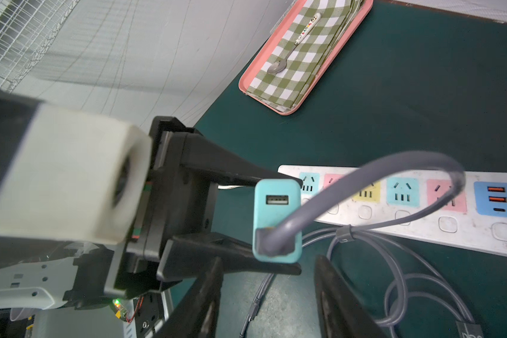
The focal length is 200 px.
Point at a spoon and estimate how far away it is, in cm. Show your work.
Location: (278, 66)
Edges: (271, 73), (318, 19)
Span in pixels = sqrt((318 - 271)**2 + (73 - 19)**2) = 72 px
Real span ~ 16.9 cm
Depth = focal length * real span / span in pixels = 200 * 16.9 / 72 = 46.9 cm
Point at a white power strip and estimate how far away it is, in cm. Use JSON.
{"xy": [492, 219], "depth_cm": 21.0}
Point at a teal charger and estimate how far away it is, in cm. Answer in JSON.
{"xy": [276, 193], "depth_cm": 10.5}
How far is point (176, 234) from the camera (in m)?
0.11
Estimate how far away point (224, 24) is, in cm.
55.4
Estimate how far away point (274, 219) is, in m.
0.10
